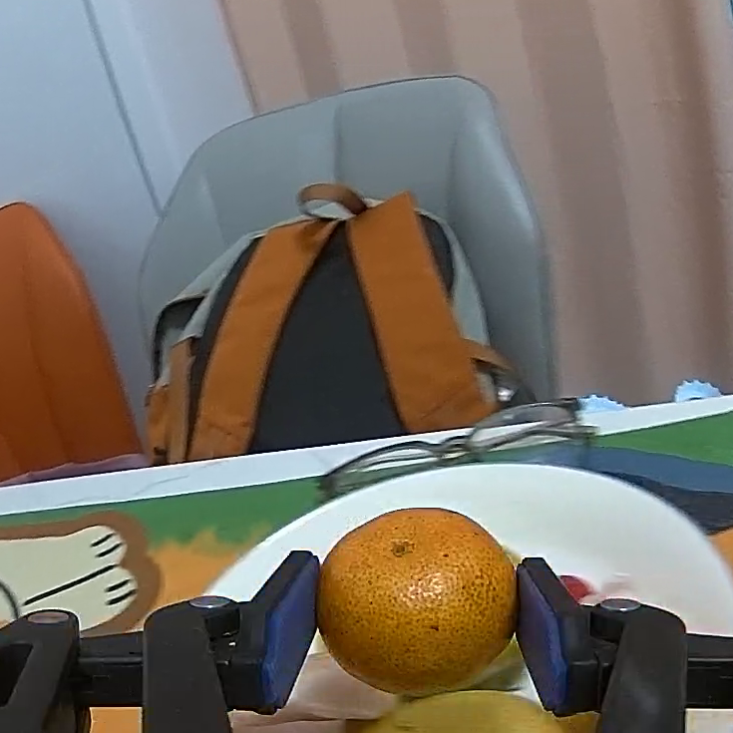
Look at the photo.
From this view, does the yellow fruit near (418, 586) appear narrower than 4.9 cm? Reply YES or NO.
YES
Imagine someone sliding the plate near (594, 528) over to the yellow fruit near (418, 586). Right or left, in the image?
left
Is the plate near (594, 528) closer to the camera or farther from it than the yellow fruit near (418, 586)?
farther
